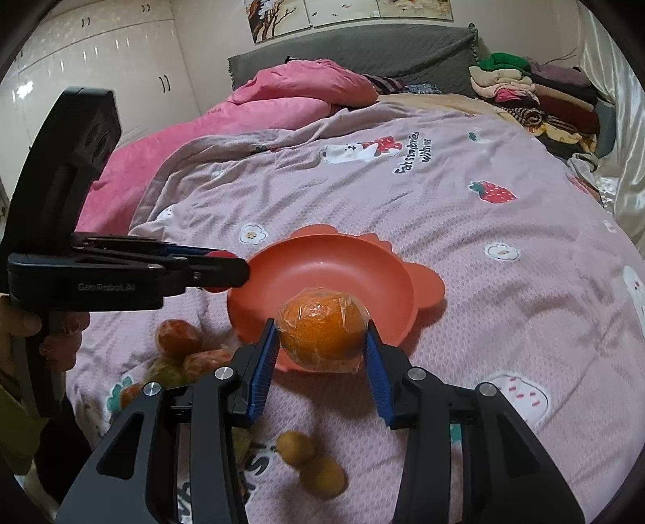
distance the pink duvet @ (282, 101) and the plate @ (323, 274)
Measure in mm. 666 mm
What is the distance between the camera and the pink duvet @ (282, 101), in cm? 63.1 cm
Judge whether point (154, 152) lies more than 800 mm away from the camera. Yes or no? no
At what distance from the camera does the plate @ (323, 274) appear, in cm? 22.0 cm
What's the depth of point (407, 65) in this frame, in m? 1.277 m
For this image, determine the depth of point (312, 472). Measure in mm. 100 mm
